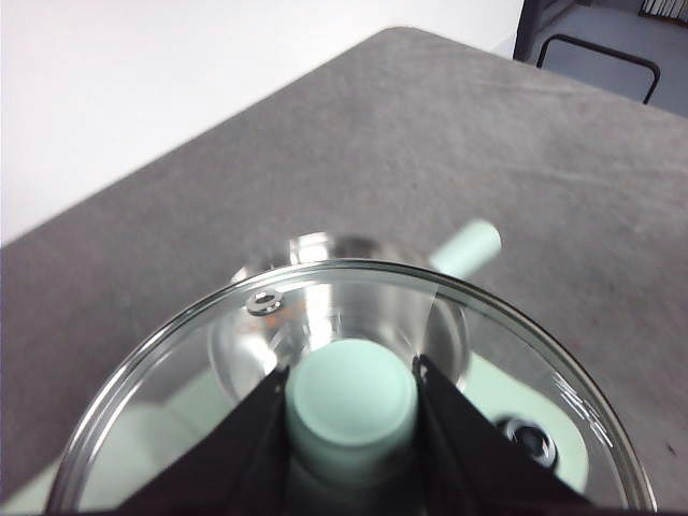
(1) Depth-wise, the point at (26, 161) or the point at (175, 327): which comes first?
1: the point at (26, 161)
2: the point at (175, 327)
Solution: 2
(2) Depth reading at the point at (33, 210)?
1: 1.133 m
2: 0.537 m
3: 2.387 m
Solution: 2
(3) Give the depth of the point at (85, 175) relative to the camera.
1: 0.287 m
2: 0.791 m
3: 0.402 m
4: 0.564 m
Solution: 4
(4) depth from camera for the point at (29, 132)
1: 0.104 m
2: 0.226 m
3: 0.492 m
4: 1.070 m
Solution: 3
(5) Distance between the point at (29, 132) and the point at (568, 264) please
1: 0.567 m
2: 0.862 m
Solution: 1
